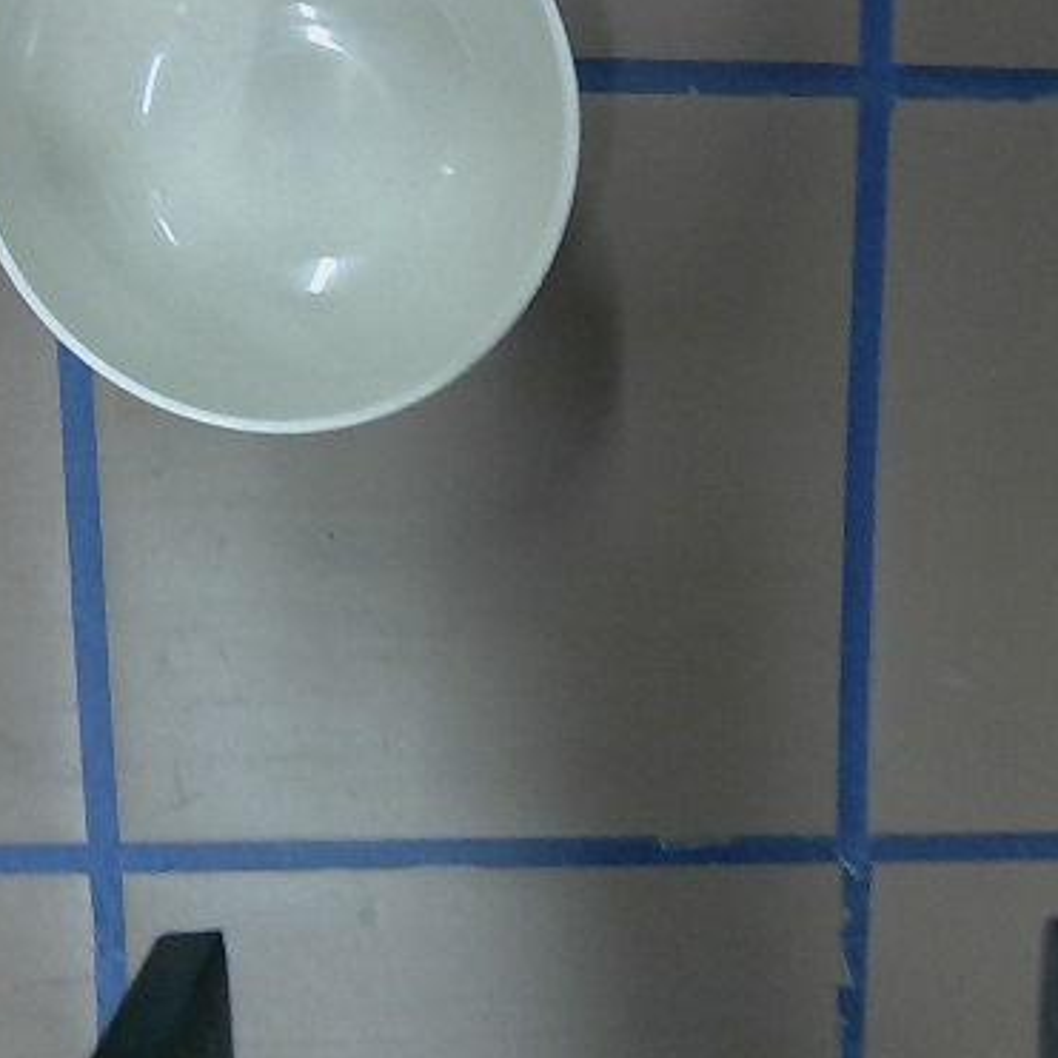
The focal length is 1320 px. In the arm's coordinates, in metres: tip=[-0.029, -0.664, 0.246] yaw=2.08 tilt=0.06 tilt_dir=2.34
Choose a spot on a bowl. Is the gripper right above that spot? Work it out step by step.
Bowl: pixel (272, 101)
Going straight down, the gripper lands at: (522, 582)
Gap right in the image ~ -0.070 m
Gap up in the image ~ 0.147 m
Image right, in the arm's axes = (cos(yaw), sin(yaw)) = (cos(2.08), sin(2.08)) = (-0.487, 0.873)
Image up, in the arm's axes = (-sin(yaw), cos(yaw)) = (-0.873, -0.487)
Move = gap right * image right + gap up * image up = -0.070 * (-0.487, 0.873) + 0.147 * (-0.873, -0.487) = (-0.094, -0.133) m
New position = tip + move = (-0.029, -0.664) + (-0.094, -0.133) = (-0.123, -0.797) m
Length of the move = sqrt((-0.094)**2 + (-0.133)**2) = 0.163 m
Lined up (within 0.02 m)? 0.163 >= 0.02, so no
